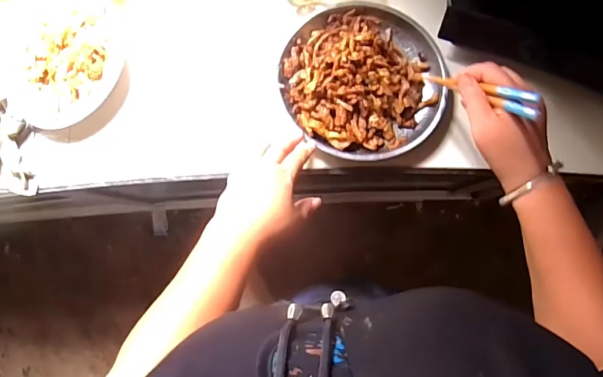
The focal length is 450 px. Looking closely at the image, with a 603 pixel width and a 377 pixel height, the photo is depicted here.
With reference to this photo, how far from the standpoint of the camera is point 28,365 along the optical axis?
131.5 cm

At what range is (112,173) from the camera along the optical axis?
0.568 m

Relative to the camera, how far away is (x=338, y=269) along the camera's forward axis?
134.5 cm

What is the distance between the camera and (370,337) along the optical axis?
0.257m

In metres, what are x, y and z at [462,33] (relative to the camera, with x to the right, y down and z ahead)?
(0.198, -0.201, 0.520)

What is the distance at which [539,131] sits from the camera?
349 mm

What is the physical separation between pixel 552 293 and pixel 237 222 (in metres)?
0.290

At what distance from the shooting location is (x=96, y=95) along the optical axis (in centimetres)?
56.4

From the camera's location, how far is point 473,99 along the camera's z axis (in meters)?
0.376

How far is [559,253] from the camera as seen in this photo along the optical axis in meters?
0.332

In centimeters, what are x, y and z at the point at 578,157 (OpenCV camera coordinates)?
(38.4, -5.8, 54.6)

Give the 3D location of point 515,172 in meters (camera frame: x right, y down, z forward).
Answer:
(0.183, -0.019, 0.358)

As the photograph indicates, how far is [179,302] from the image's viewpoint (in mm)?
362
